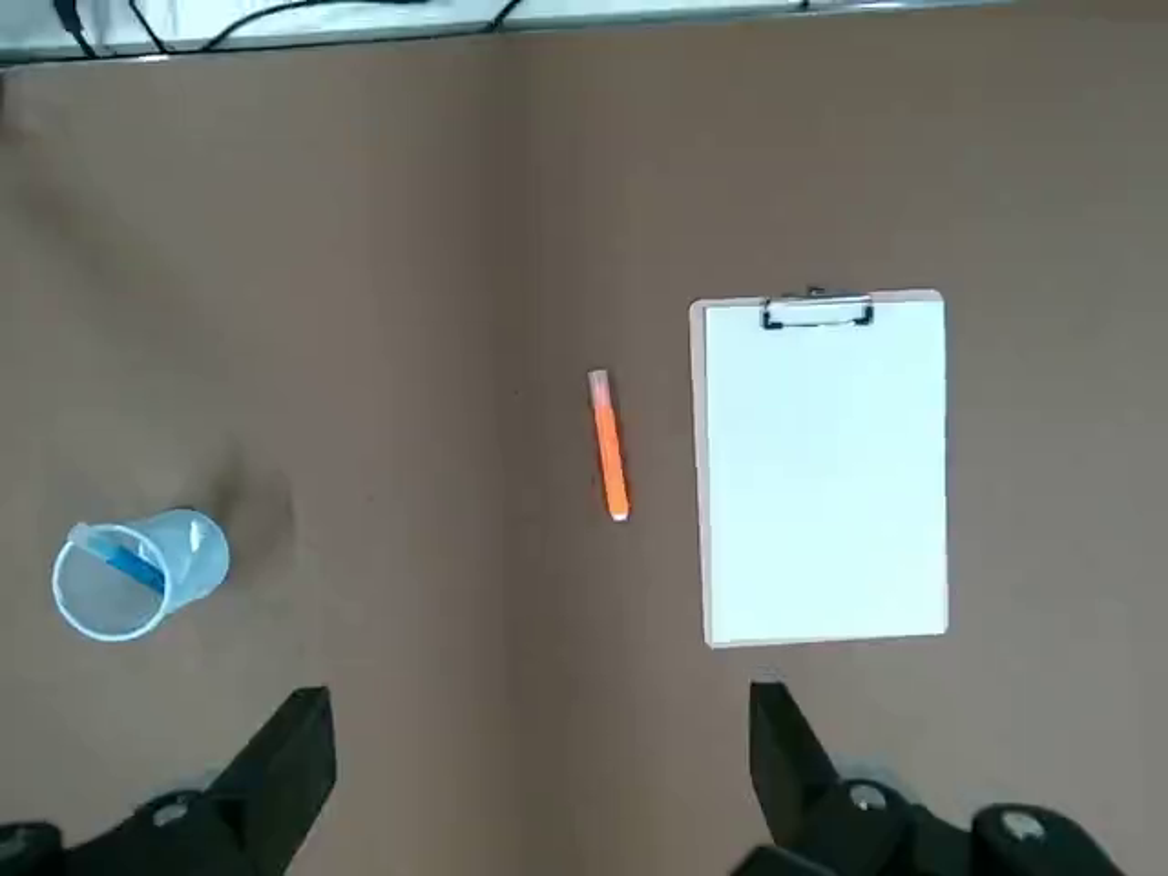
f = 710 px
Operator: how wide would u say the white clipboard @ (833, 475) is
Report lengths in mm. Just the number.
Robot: 223
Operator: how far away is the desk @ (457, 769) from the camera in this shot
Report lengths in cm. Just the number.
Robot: 63.7
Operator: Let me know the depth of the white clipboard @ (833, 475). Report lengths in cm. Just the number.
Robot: 62.8
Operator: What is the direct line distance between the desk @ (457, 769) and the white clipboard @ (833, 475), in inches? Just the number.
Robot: 16.9
